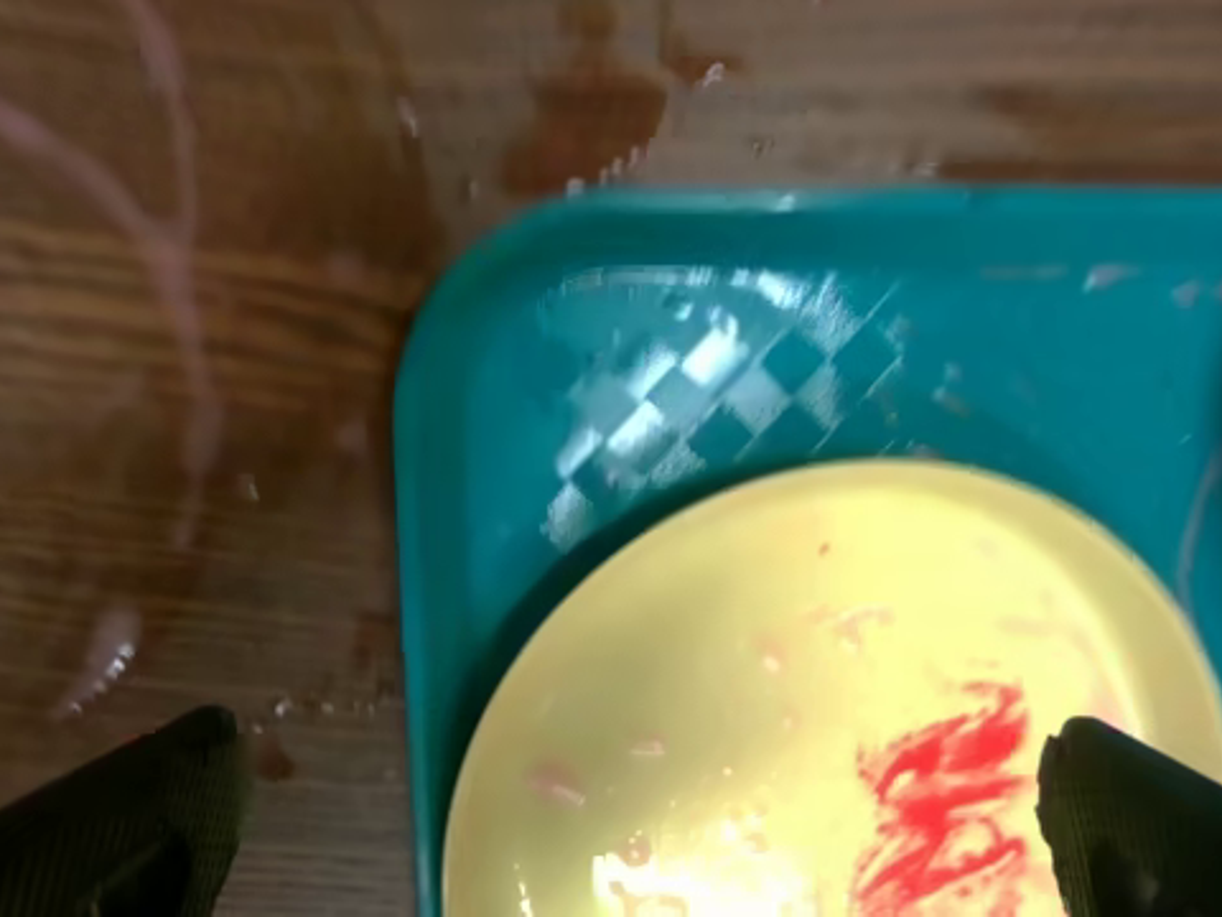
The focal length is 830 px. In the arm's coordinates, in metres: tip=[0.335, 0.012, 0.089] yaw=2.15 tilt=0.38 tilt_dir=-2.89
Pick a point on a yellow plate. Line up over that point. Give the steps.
Yellow plate: at (782, 699)
Where the gripper would land: (592, 577)
Error right in the image: about 0.047 m
Error up in the image: about -0.033 m
Image right, in the arm's axes = (cos(yaw), sin(yaw)) = (cos(2.15), sin(2.15)) = (-0.547, 0.837)
Image up, in the arm's axes = (-sin(yaw), cos(yaw)) = (-0.837, -0.547)
Move = error right * image right + error up * image up = 0.047 * (-0.547, 0.837) + (-0.033) * (-0.837, -0.547) = (0.002, 0.057) m
Goal = tip + move = (0.335, 0.012) + (0.002, 0.057) = (0.337, 0.069) m
Distance to move = sqrt(0.002^2 + 0.057^2) = 0.057 m
Lined up before moving (within 0.02 m)? 0.057 >= 0.02, so no
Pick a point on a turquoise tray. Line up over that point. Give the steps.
Turquoise tray: at (681, 342)
Where the gripper would land: (592, 577)
Error right in the image: about 0.020 m
Error up in the image: about 0.051 m
Image right, in the arm's axes = (cos(yaw), sin(yaw)) = (cos(2.15), sin(2.15)) = (-0.547, 0.837)
Image up, in the arm's axes = (-sin(yaw), cos(yaw)) = (-0.837, -0.547)
Move = error right * image right + error up * image up = 0.020 * (-0.547, 0.837) + 0.051 * (-0.837, -0.547) = (-0.054, -0.011) m
Goal = tip + move = (0.335, 0.012) + (-0.054, -0.011) = (0.281, 0.001) m
Distance to move = sqrt((-0.054)^2 + (-0.011)^2) = 0.055 m
Lined up before moving (within 0.02 m)? 0.055 >= 0.02, so no
